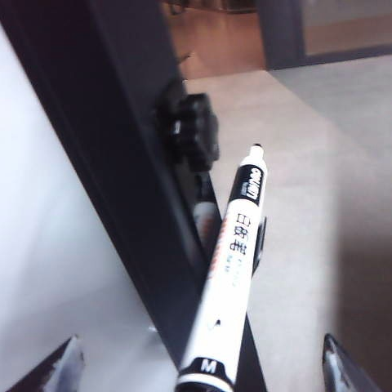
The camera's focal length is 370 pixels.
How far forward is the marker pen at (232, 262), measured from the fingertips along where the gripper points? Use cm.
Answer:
Around 3.6 cm forward.
